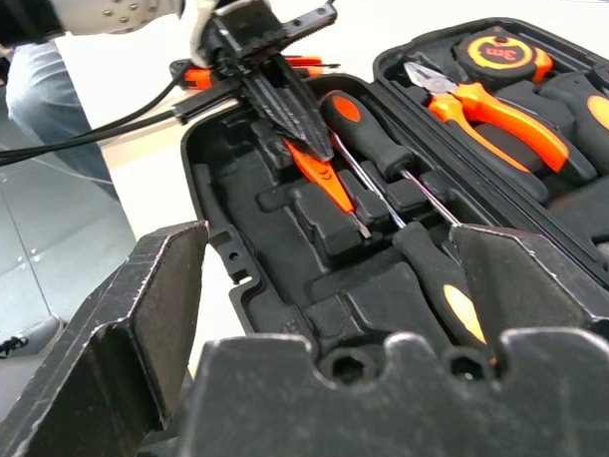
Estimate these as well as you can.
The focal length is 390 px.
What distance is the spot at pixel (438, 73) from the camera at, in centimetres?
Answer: Approx. 28.4cm.
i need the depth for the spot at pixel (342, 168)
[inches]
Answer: Approx. 9.9in.
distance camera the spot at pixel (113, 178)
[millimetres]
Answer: Approx. 279mm.
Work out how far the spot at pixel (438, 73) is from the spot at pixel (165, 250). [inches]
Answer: Approx. 10.6in.
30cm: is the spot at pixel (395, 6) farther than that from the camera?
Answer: Yep.
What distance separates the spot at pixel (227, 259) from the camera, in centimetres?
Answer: Approx. 20.0cm.
